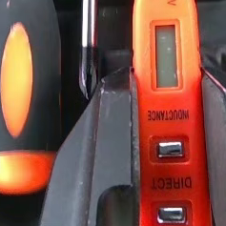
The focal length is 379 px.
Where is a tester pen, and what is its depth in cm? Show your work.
Position in the image: (160, 69)
Endpoints: (132, 49), (198, 47)
Size in pixels = √((198 − 132)² + (49 − 47)²) = 66 px
Actual size ≈ 1.6 cm
Depth = focal length × actual size / size in pixels = 379 × 1.6 / 66 = 9.2 cm
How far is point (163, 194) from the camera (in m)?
0.08
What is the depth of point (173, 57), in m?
0.09
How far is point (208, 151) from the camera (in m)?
0.08
